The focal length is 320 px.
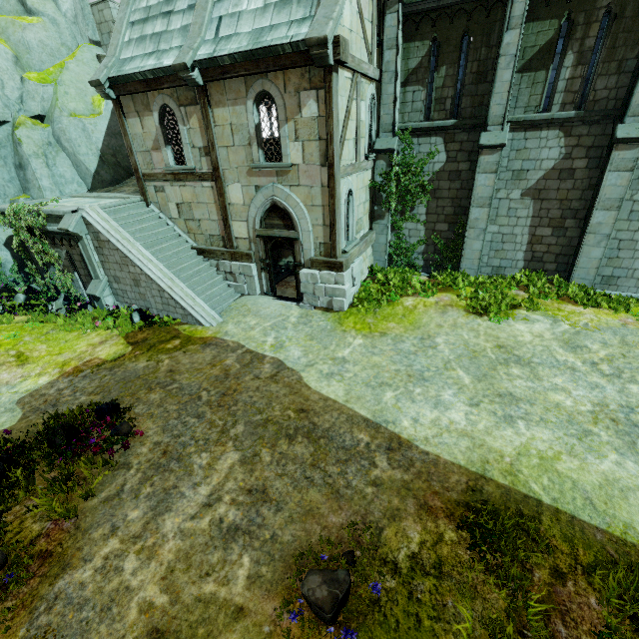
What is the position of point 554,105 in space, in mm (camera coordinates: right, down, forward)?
(7589, -6913, 10312)

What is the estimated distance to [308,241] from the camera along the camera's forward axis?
35.7 ft

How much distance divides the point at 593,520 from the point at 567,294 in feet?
26.1

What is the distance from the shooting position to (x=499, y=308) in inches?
396

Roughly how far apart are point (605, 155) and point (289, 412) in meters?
12.6

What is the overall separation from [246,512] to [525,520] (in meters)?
4.53

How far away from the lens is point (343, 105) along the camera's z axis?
9.45 m

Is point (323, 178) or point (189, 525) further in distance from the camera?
point (323, 178)

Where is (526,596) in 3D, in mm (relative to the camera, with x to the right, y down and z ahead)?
(2665, 3564, 4109)

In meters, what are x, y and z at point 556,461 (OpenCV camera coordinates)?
(4.44, 2.66, 5.98)

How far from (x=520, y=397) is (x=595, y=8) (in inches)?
441

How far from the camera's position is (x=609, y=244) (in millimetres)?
11062

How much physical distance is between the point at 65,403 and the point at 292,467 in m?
6.22

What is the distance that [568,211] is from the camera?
11172 mm

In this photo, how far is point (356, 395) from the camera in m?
7.79

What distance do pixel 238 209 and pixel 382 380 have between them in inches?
311

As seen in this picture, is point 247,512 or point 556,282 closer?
point 247,512

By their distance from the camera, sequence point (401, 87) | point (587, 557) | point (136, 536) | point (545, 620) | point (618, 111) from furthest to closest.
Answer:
point (401, 87)
point (618, 111)
point (136, 536)
point (587, 557)
point (545, 620)

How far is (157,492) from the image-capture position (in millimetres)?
5867

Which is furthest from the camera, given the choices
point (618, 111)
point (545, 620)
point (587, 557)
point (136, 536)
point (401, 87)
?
point (401, 87)

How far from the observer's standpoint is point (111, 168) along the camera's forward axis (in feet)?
50.8

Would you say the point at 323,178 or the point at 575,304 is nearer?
the point at 323,178

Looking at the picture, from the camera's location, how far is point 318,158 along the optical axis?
951 centimetres
